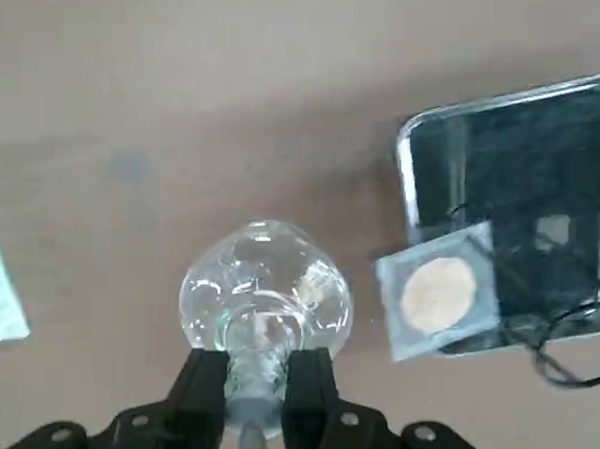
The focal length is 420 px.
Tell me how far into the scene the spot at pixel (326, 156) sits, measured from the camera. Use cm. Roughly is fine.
Around 41 cm.
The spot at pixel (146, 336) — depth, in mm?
Around 478 mm.
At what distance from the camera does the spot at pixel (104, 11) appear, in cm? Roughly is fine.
Around 37 cm.
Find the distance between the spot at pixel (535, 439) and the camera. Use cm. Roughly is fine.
Around 52 cm.
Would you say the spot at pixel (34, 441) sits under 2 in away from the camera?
No.
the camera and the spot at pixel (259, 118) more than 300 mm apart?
Yes.
